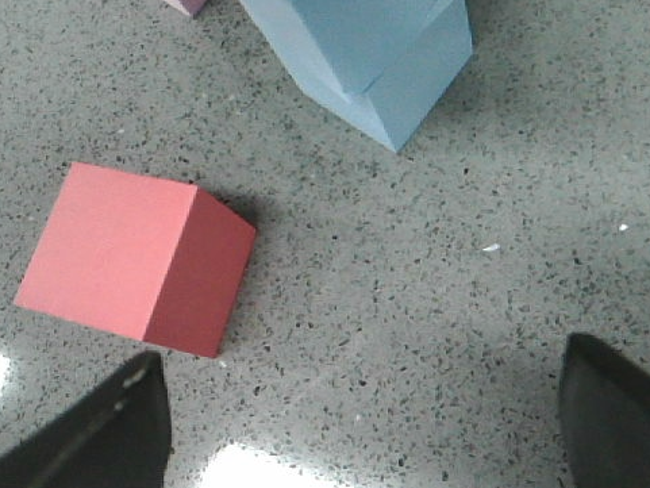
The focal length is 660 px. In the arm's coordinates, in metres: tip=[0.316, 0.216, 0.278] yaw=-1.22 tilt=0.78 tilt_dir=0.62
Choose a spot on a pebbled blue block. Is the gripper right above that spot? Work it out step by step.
Pebbled blue block: at (369, 34)
Spot straight below the gripper: (483, 444)
Offset right in the picture: about -0.017 m
Offset up in the picture: about 0.129 m
Picture right, in the arm's axes = (cos(yaw), sin(yaw)) = (cos(-1.22), sin(-1.22)) = (0.344, -0.939)
Picture up, in the arm's axes = (-sin(yaw), cos(yaw)) = (0.939, 0.344)
Move = offset right * picture right + offset up * picture up = -0.017 * (0.344, -0.939) + 0.129 * (0.939, 0.344) = (0.115, 0.060) m
Target = tip + move = (0.316, 0.216) + (0.115, 0.060) = (0.431, 0.276) m
Distance to move = sqrt(0.115^2 + 0.060^2) = 0.130 m
Lined up (within 0.02 m)? 0.130 >= 0.02, so no
